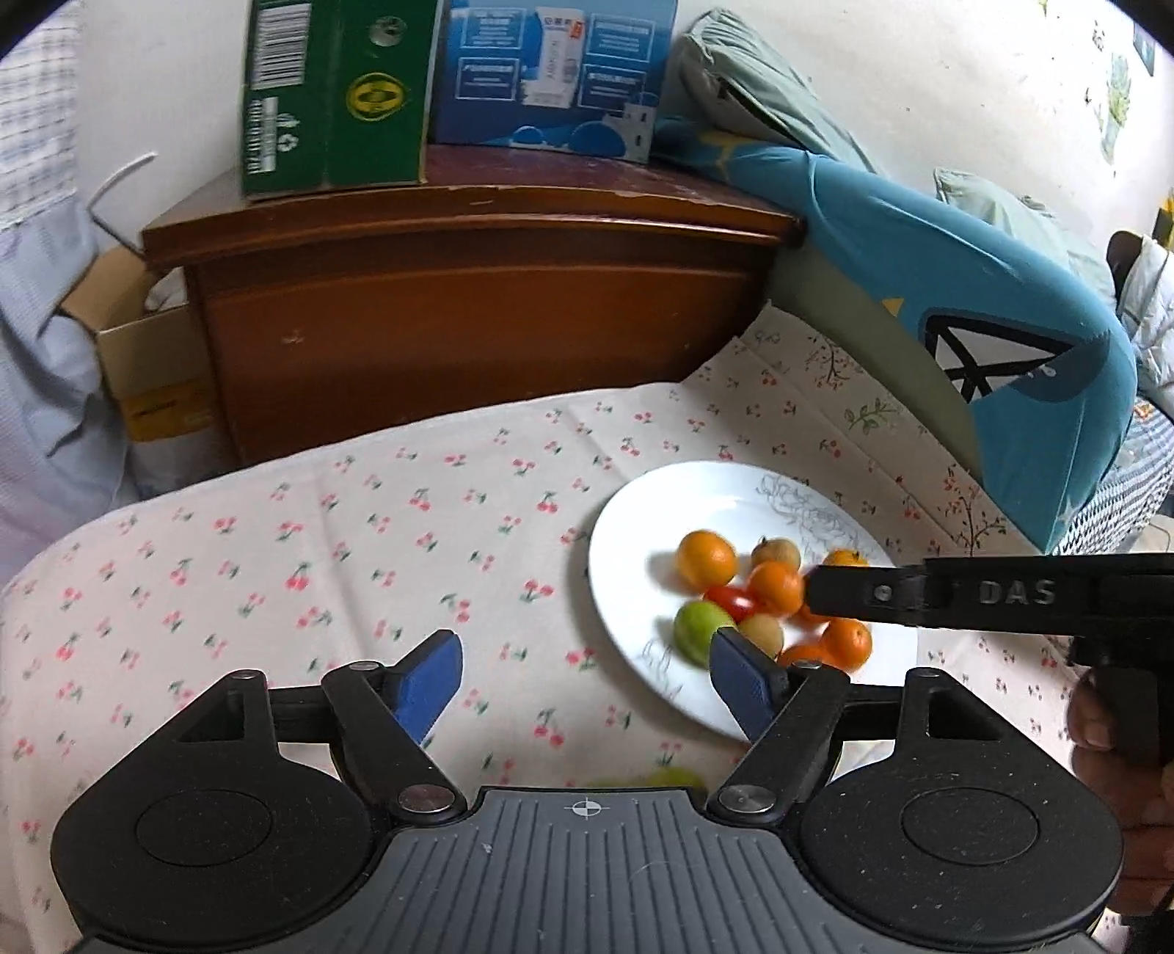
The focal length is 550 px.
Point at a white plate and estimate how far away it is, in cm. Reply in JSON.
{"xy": [739, 501], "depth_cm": 35.5}
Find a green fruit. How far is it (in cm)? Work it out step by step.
Pixel: (695, 624)
Endpoints: (683, 654), (715, 604)
Span in the image = sqrt((715 - 683)^2 + (654 - 604)^2) = 59 px
Actual span ≈ 2.9 cm
Depth = focal length * actual span / span in the image = 550 * 2.9 / 59 = 27.0 cm
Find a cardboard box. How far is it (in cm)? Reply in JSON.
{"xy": [336, 74], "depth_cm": 20.9}
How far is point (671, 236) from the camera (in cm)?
37.4
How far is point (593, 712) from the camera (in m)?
0.239
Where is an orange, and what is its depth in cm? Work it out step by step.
Pixel: (706, 561)
Endpoints: (696, 531), (714, 585)
Span in the image = sqrt((714 - 696)^2 + (585 - 531)^2) = 57 px
Actual span ≈ 3.1 cm
Depth = focal length * actual span / span in the image = 550 * 3.1 / 57 = 29.9 cm
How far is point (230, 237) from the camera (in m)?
0.243
